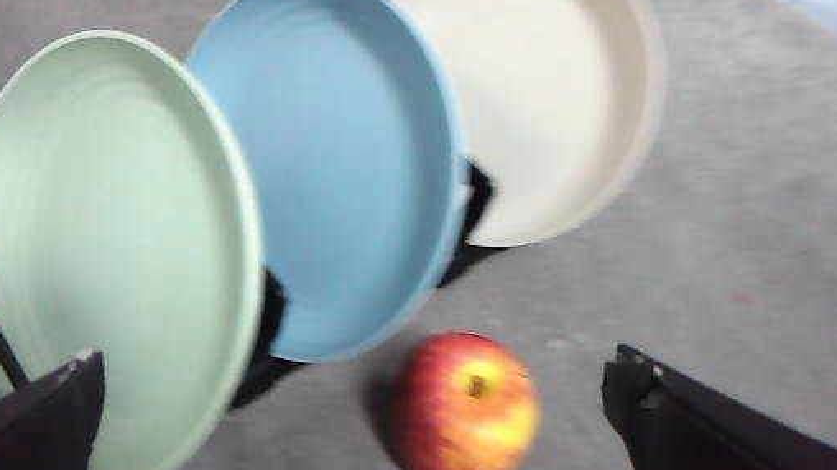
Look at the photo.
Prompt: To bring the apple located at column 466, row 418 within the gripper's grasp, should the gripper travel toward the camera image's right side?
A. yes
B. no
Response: A

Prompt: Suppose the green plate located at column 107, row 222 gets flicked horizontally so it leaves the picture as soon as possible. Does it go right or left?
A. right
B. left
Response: B

